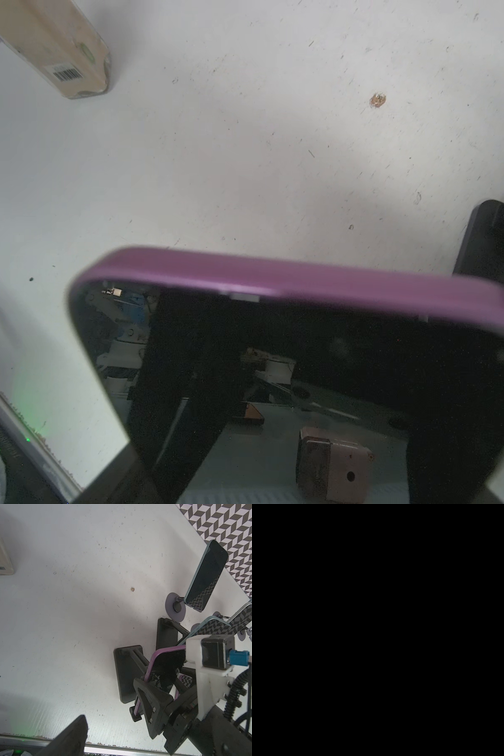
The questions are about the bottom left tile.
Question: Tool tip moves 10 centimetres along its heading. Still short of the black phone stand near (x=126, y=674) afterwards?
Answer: Yes.

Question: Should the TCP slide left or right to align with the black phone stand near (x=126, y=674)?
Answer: Left.

